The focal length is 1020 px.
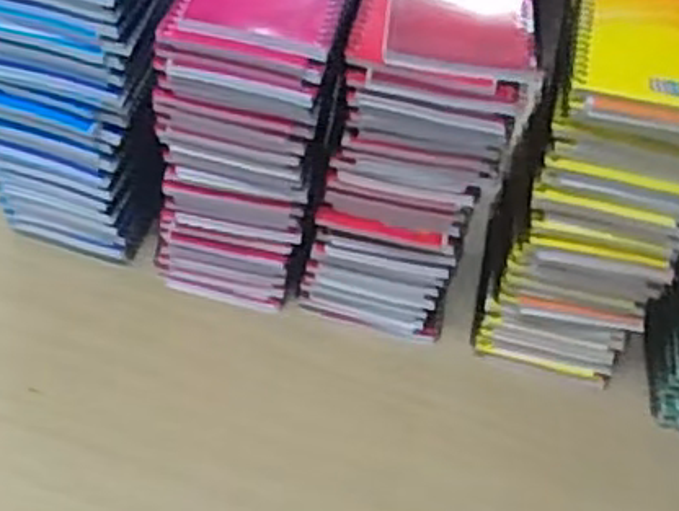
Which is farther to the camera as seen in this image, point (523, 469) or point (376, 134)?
point (523, 469)

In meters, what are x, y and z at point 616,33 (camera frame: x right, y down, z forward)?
(0.154, -0.124, 0.573)

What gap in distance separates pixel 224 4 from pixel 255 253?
192mm

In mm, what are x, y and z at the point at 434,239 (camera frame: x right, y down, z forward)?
(61, -10, 654)

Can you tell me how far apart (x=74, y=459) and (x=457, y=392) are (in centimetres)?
25.7

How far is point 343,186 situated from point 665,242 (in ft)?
0.635

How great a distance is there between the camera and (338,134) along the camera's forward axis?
0.591 metres

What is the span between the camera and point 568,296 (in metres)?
0.663

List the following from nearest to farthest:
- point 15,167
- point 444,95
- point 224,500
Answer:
point 444,95 → point 224,500 → point 15,167

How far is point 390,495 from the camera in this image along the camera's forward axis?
25.27 inches

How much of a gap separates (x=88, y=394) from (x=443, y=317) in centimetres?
25.0

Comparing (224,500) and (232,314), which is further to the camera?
(232,314)

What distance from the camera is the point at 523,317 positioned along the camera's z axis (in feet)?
2.234

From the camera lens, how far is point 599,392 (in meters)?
0.704

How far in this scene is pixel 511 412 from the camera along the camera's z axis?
2.253 feet

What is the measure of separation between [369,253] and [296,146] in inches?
4.54

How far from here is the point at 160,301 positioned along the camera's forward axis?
71.8 centimetres

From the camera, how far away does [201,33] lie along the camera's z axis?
545 millimetres

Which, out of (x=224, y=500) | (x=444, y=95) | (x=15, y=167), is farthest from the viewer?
(x=15, y=167)

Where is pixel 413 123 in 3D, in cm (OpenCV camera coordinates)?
(4.2, -7.5, 57.6)

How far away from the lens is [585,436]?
674 mm

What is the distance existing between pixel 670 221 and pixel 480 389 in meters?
0.178
